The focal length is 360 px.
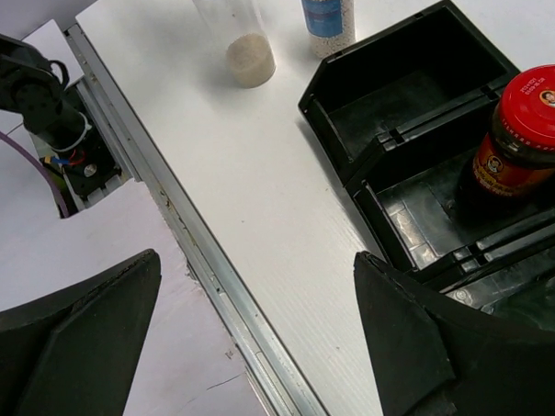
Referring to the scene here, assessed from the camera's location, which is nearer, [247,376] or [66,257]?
[247,376]

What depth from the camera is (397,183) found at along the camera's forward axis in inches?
15.18

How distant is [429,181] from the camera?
38.1 centimetres

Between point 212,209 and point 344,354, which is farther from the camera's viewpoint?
point 212,209

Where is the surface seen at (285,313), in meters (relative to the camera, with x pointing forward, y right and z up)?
(0.363, 0.008, -0.107)

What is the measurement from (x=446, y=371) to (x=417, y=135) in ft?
0.93

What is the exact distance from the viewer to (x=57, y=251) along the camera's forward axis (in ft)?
1.52

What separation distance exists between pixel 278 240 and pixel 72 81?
45.5 cm

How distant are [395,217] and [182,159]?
0.906ft

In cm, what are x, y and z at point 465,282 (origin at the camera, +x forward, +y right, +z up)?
(30.9, 16.2, -6.4)

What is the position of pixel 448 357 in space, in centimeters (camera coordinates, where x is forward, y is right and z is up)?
(7.0, 3.4, -3.0)

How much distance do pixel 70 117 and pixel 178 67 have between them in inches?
6.68

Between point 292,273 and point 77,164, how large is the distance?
346 mm

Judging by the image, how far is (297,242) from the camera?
1.280 ft

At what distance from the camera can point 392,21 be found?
47.5cm

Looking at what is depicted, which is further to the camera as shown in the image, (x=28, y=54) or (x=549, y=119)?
(x=28, y=54)

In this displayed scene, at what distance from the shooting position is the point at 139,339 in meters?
0.12

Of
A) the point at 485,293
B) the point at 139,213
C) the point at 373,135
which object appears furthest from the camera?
the point at 139,213

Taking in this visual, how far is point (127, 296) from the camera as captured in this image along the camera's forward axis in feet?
0.37

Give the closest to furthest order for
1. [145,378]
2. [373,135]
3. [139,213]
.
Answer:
[145,378]
[373,135]
[139,213]

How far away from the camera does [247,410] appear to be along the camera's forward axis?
33.4 cm

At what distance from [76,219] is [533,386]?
52.2cm

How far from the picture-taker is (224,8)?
1.253ft
